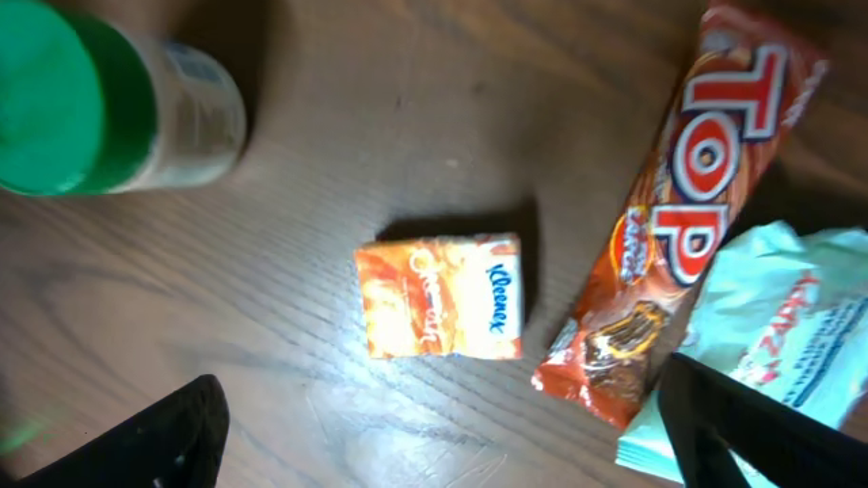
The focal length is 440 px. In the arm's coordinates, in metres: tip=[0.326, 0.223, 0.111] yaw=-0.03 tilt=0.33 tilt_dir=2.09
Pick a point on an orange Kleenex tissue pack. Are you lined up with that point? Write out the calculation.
Orange Kleenex tissue pack: at (441, 282)
Spot straight below the gripper: (469, 295)
Offset right in the picture: about -0.012 m
Offset up in the picture: about 0.005 m
Picture right, in the arm's axes = (cos(yaw), sin(yaw)) = (cos(-0.03), sin(-0.03)) = (1.000, -0.030)
Picture up, in the arm's axes = (-sin(yaw), cos(yaw)) = (0.030, 1.000)
Move = offset right * picture right + offset up * picture up = -0.012 * (1.000, -0.030) + 0.005 * (0.030, 1.000) = (-0.012, 0.005) m
New position = tip + move = (0.326, 0.223) + (-0.012, 0.005) = (0.314, 0.228) m
Distance to move = sqrt((-0.012)^2 + 0.005^2) = 0.013 m
Lined up (within 0.02 m)? 0.013 < 0.02, so yes
